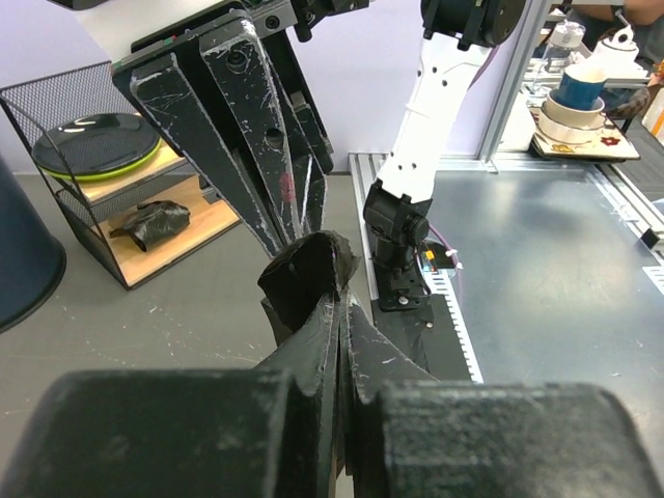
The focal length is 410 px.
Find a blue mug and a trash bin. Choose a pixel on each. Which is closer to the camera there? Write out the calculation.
Blue mug: pixel (584, 80), depth ~ 81.7 cm
Trash bin: pixel (33, 259), depth ~ 55.1 cm
Compare the depths: 55.1 < 81.7
Answer: trash bin
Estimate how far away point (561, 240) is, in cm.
71.5
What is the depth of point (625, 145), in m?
0.887
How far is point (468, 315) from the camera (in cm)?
59.0
